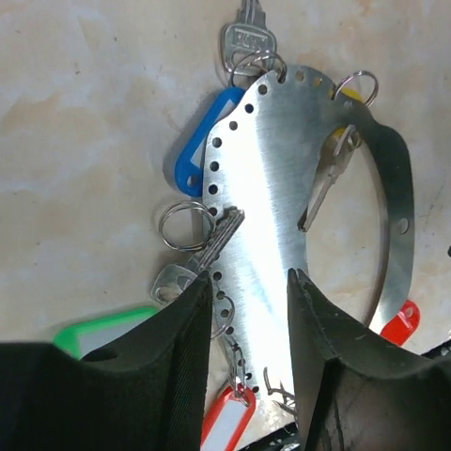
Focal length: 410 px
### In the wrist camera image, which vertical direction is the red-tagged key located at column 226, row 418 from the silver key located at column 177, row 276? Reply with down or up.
down

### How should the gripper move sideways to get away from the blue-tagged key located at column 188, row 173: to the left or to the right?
right

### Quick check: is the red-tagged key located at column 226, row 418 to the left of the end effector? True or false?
true

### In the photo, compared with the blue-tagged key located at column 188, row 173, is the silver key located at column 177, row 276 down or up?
down

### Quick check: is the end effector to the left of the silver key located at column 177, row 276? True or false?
false

